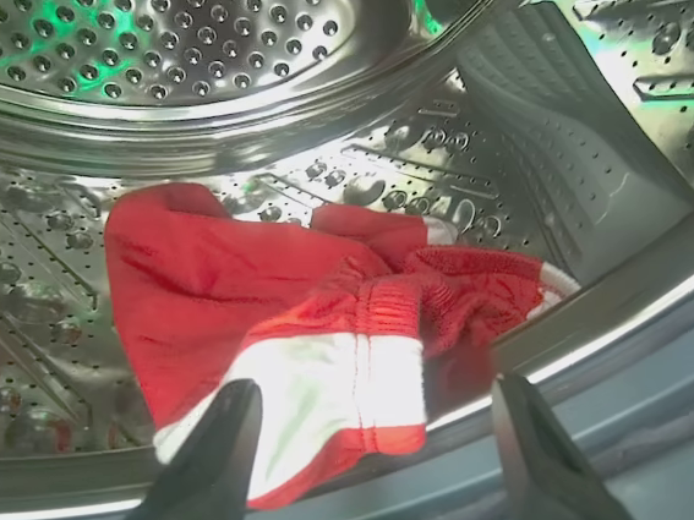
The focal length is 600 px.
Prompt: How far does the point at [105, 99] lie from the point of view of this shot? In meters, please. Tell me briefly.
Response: The z-distance from the camera to the point at [105, 99] is 0.385 meters.

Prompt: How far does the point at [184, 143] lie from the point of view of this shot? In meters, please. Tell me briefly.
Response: The z-distance from the camera to the point at [184, 143] is 0.405 meters.

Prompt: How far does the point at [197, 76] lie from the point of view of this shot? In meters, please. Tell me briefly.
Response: The z-distance from the camera to the point at [197, 76] is 0.389 meters.

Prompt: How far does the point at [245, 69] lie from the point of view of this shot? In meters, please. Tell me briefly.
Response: The z-distance from the camera to the point at [245, 69] is 0.391 meters.

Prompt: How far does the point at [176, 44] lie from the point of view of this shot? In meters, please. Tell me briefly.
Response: The z-distance from the camera to the point at [176, 44] is 0.373 meters.

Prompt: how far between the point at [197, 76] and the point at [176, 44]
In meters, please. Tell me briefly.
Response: From the point at [197, 76] to the point at [176, 44] it is 0.022 meters.

